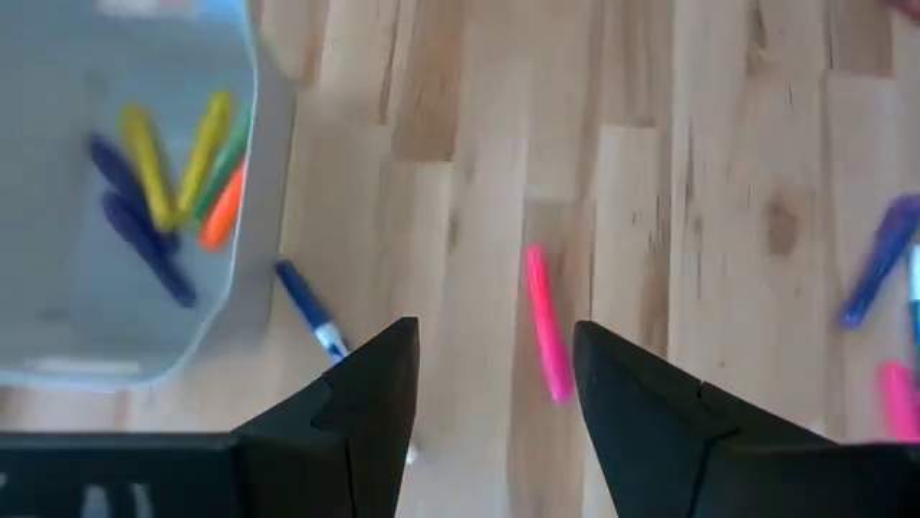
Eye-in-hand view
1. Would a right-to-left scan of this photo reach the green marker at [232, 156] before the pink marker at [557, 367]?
no
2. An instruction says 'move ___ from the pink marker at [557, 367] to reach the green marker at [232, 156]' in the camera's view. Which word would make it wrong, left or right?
right
